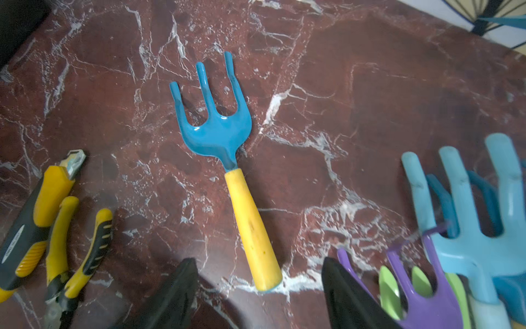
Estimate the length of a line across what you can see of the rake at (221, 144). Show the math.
Real span ≈ 22.4 cm
Edges: (196, 64), (268, 290)
Apparent span = √((268 − 196)² + (290 − 64)²) = 237 px
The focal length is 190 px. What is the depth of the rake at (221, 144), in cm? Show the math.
Distance from the camera = focal length × real span / apparent span = 190 × 22.4 / 237 = 18.0 cm
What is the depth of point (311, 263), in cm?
17.6
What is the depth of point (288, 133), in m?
0.193
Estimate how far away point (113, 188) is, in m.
0.204
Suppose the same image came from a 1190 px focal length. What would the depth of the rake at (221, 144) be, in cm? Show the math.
Distance from the camera = focal length × real span / apparent span = 1190 × 22.4 / 237 = 112.5 cm
